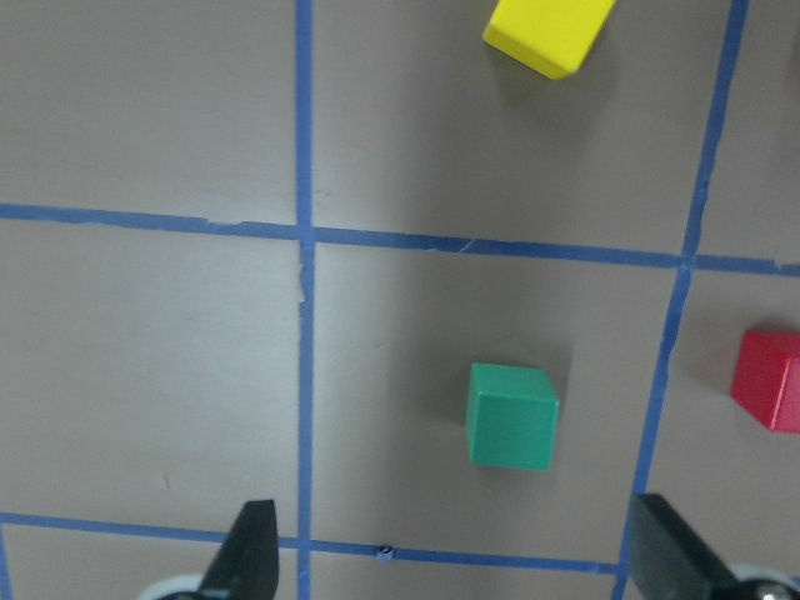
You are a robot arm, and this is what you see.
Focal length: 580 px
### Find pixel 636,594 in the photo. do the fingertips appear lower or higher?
higher

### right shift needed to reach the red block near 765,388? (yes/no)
yes

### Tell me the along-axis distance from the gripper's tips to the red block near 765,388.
8.8 in

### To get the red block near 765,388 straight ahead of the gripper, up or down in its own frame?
down

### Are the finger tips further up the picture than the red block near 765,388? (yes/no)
no

